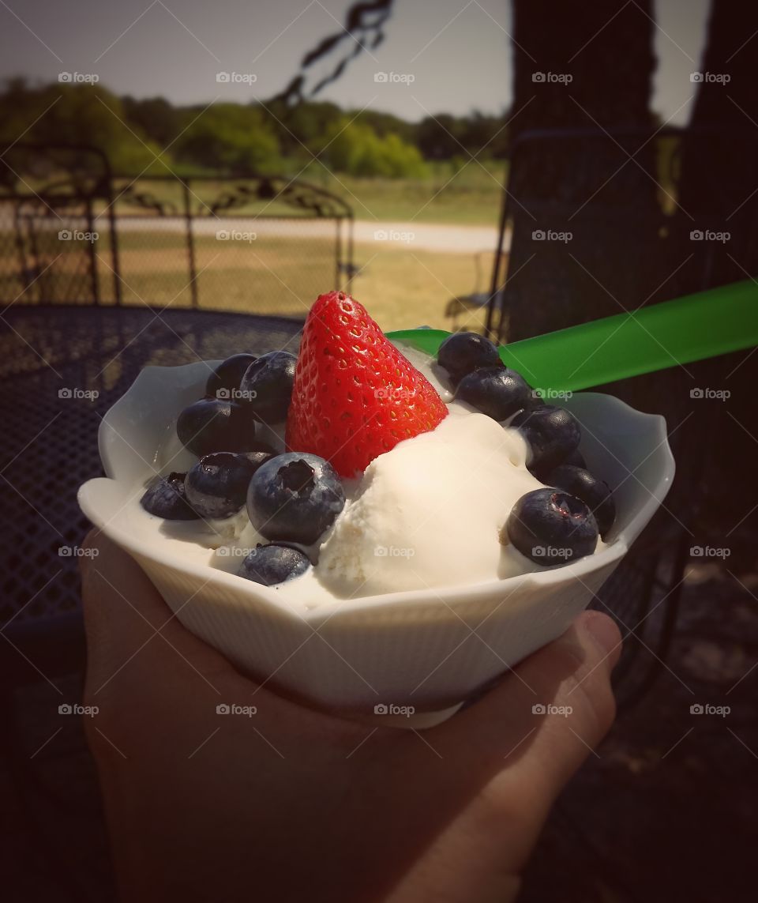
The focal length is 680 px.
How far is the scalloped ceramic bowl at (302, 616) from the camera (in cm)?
10.6
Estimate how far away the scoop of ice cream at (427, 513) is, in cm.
11.2
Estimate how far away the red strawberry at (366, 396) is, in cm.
13.2
